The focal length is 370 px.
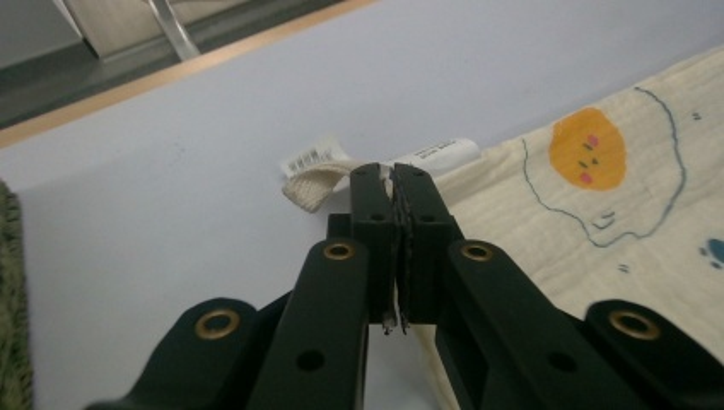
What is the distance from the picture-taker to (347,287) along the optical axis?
2.64 inches

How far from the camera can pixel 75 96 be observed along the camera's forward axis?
111.9cm

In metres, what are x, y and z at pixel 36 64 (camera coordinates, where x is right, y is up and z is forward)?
(-1.016, 0.440, 1.153)

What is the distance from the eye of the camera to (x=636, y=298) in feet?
0.397

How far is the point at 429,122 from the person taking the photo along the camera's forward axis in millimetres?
186

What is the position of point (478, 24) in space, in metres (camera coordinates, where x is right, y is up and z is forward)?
(0.074, 0.112, 0.229)

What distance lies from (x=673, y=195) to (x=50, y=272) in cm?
25.9

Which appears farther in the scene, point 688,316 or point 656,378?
point 688,316

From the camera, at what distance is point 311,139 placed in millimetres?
181

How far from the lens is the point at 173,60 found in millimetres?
1209

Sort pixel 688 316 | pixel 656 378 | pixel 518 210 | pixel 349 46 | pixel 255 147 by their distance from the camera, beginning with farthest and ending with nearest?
pixel 349 46, pixel 255 147, pixel 518 210, pixel 688 316, pixel 656 378

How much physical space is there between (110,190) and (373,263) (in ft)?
0.473

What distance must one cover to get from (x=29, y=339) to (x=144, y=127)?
10.5cm

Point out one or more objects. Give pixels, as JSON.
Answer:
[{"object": "white barcode label", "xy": [311, 159]}]

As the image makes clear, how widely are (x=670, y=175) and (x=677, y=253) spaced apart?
0.159ft

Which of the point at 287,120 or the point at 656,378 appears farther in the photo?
the point at 287,120

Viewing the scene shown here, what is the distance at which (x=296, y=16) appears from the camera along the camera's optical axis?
1.345m

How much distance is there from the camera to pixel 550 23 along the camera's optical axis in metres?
0.228
